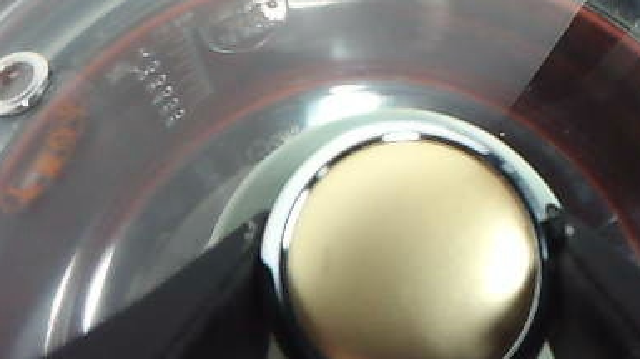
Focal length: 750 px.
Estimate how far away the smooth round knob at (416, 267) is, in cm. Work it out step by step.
True size: about 3.8 cm
Edges: (286, 267), (539, 267)
Apparent size = 539 - 286 = 253 px
Depth = focal length * true size / apparent size = 750 * 3.8 / 253 = 11.3 cm
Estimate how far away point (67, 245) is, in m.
0.186
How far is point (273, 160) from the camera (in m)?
0.148
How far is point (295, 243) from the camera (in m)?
0.113
